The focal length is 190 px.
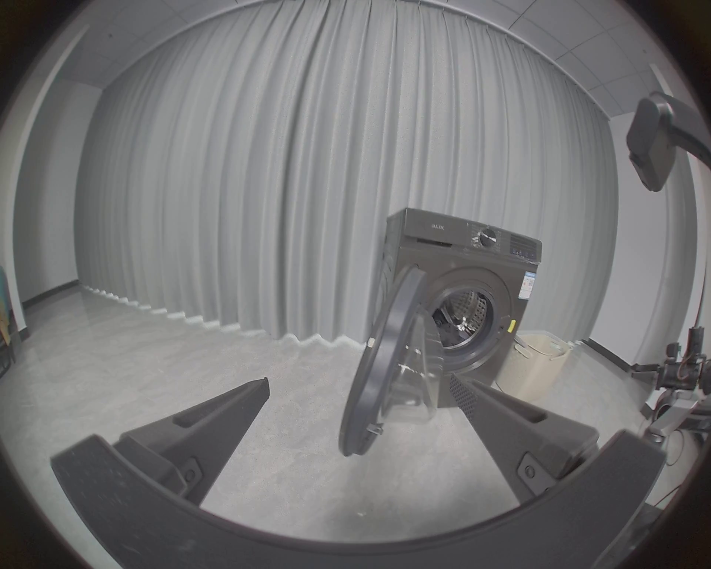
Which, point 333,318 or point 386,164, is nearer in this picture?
point 386,164

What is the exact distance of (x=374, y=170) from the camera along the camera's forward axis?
972 mm

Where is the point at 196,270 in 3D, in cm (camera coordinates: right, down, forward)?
(-108.9, -9.6, 109.4)

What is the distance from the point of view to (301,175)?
0.969 m

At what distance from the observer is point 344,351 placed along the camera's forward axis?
1192 mm

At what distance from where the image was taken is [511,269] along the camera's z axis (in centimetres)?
58.2

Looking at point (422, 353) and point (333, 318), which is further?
point (333, 318)

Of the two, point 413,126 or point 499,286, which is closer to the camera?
point 499,286

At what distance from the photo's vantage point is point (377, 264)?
109.5cm

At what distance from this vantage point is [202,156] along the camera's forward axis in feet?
2.879

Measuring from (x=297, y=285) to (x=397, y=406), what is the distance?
0.955 meters

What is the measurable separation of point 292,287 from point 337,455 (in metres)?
0.907

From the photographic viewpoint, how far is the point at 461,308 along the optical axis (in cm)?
95.2

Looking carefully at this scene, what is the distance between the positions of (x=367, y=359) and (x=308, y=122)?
1228 mm

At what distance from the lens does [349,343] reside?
1.260m

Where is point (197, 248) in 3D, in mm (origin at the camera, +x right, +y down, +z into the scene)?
(-1034, -233, 1039)

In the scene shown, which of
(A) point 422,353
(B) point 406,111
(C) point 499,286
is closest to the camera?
(A) point 422,353

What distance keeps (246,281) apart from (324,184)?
0.764 meters

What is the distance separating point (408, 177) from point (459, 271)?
2.193ft

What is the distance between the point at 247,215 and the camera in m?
1.018

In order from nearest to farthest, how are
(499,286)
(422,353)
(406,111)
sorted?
(422,353)
(499,286)
(406,111)

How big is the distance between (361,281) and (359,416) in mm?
932

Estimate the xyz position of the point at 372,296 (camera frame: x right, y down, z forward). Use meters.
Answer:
(0.107, 0.074, 1.144)
